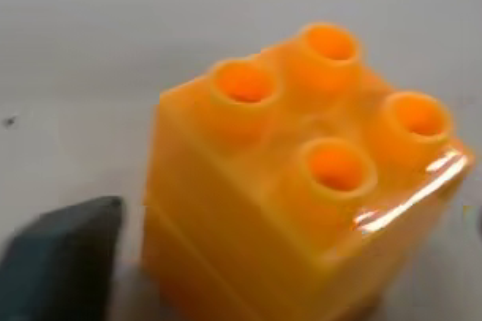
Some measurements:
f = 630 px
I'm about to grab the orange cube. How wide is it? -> 45 millimeters.
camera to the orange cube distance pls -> 72 millimeters.
